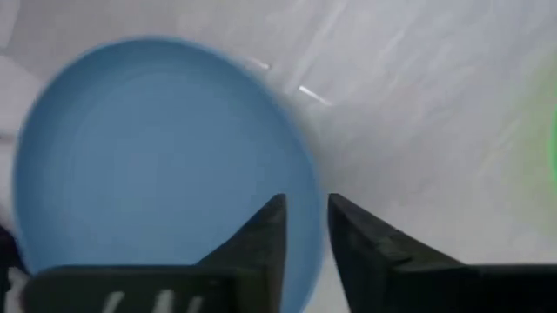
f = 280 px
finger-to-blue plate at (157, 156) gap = 11.9 cm
